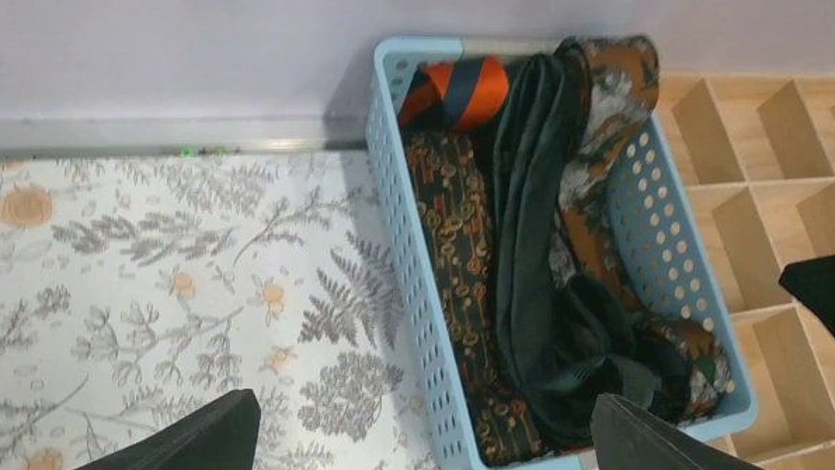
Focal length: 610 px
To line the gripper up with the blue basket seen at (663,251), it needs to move 17.1 centimeters right.
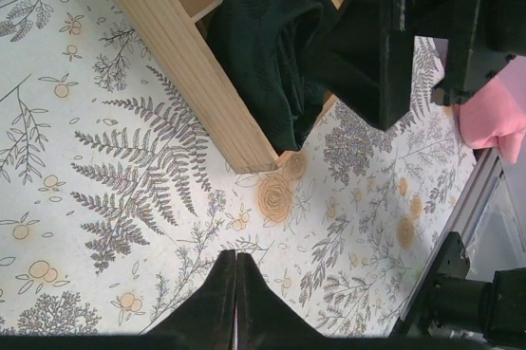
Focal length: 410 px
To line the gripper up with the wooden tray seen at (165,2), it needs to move 4.5 centimeters left.
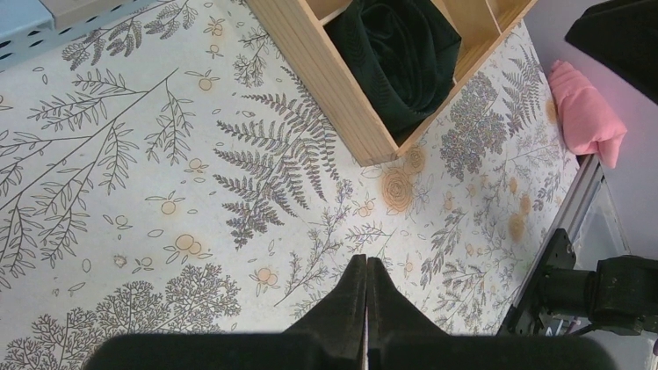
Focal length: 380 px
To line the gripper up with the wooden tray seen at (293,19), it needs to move 5.5 centimeters left.
